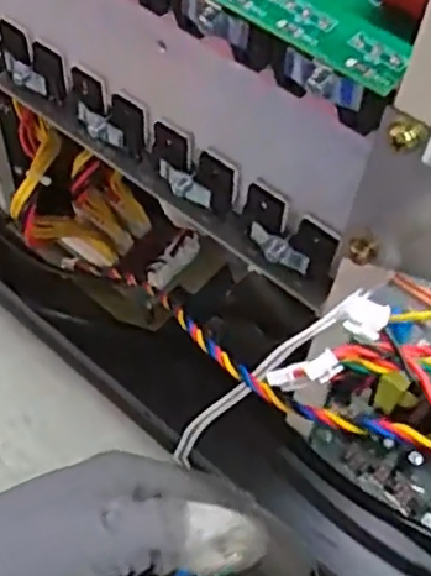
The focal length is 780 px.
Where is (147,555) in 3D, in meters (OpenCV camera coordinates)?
(-0.024, 0.092, 0.275)

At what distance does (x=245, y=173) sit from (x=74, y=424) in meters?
0.184

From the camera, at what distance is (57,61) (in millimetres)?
323

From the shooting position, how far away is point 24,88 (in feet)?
1.105

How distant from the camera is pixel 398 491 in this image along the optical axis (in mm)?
386

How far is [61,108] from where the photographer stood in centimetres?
34.2

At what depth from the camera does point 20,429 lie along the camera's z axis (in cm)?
40.7

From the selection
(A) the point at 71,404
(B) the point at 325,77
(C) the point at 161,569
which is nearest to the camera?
(B) the point at 325,77

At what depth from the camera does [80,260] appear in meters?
0.430

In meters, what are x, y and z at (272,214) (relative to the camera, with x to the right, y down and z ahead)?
(0.021, -0.027, 0.289)

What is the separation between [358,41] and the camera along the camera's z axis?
0.209m

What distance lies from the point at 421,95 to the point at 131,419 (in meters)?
0.256

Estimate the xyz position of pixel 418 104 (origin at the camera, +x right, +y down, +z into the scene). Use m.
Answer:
(0.051, -0.047, 0.200)

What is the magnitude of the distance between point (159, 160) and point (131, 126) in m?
0.020

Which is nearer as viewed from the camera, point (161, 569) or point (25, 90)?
point (161, 569)

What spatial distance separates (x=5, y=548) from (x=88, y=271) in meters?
0.180

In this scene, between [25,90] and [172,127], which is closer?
[172,127]

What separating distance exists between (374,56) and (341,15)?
17mm

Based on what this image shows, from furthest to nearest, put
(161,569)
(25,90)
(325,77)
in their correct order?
1. (25,90)
2. (161,569)
3. (325,77)

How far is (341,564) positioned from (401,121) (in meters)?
0.248

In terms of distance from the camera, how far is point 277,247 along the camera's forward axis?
0.960ft

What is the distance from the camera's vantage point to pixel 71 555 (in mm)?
275
